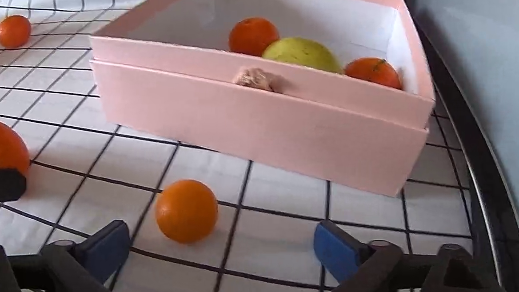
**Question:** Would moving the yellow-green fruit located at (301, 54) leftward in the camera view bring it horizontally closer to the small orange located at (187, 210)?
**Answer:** Yes.

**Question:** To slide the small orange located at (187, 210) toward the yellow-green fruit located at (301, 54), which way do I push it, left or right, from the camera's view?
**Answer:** Right.

